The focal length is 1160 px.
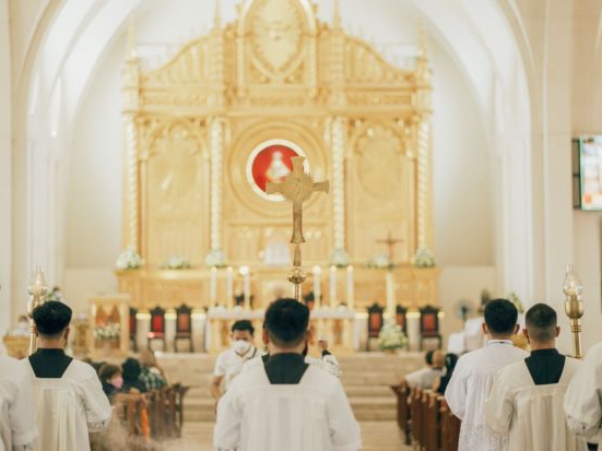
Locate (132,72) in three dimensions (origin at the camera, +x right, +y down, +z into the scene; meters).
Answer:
(-3.49, -3.18, 24.16)

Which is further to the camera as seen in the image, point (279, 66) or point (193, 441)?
point (279, 66)

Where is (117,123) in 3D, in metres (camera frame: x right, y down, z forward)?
(-4.08, -2.26, 25.86)

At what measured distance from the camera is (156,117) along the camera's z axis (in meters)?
24.4

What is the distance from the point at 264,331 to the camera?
19.5 feet

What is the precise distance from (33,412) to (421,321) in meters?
17.9

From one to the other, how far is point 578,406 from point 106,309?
1599 centimetres

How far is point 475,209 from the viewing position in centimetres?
2592

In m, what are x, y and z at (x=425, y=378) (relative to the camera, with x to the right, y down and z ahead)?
(1.59, 1.96, 14.87)

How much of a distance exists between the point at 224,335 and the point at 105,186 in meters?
6.03

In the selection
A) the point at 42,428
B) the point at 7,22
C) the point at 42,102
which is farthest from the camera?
the point at 42,102

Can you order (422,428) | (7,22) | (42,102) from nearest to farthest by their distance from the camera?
(422,428)
(7,22)
(42,102)

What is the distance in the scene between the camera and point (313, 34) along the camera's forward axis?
2433cm

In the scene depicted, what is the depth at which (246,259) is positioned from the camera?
2439 centimetres

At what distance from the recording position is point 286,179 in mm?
9219

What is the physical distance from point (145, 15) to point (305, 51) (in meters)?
4.11

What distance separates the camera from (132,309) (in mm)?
22986

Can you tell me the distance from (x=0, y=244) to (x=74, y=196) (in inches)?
273

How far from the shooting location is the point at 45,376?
7063mm

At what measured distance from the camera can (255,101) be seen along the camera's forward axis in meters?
24.5

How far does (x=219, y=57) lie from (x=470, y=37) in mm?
5388

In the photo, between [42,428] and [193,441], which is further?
[193,441]

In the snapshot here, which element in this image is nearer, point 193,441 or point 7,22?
point 193,441
